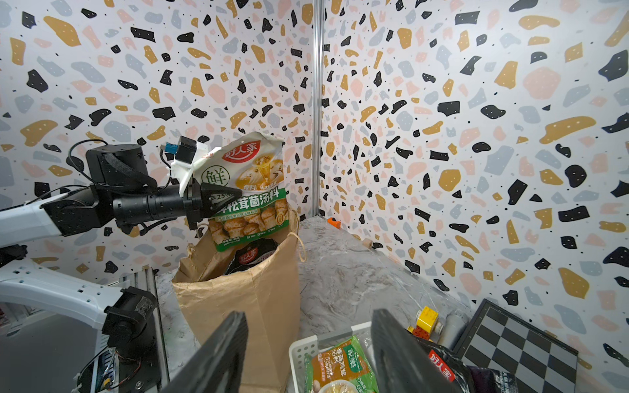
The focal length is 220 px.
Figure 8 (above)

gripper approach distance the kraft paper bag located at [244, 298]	7.3 inches
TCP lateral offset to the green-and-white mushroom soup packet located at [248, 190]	left 5.0 inches
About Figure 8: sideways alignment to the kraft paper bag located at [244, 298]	left 4.2 inches
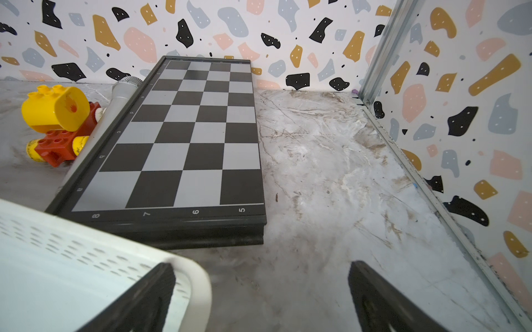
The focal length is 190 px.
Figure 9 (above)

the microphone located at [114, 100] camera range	10.5 inches
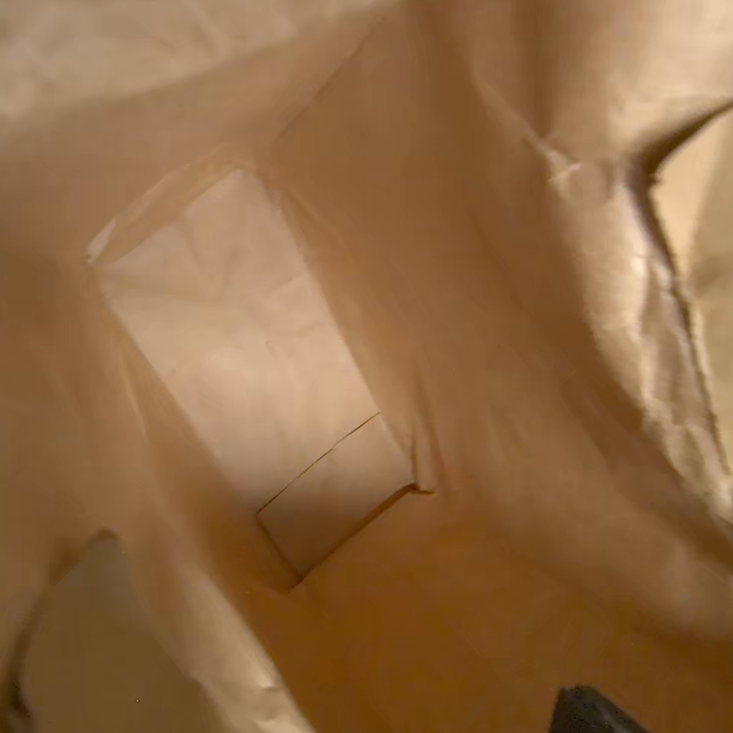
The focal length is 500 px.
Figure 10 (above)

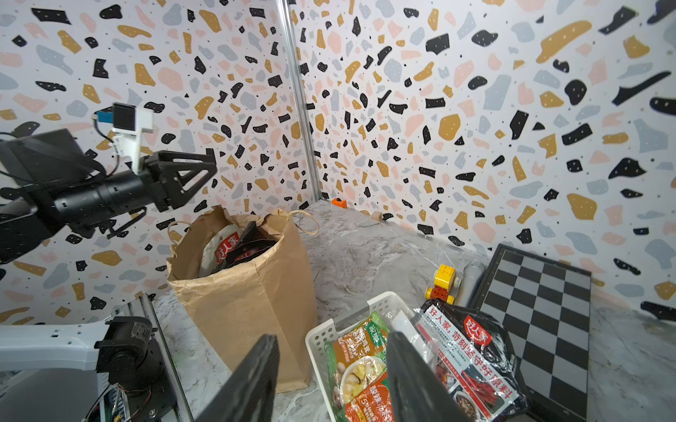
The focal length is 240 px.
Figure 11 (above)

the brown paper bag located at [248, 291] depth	13.4 inches
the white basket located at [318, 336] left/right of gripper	left
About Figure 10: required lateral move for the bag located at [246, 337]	left
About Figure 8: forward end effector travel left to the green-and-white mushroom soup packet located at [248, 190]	13.2 inches
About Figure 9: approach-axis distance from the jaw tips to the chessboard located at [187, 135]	6.0 inches
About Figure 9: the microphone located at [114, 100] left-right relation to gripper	left
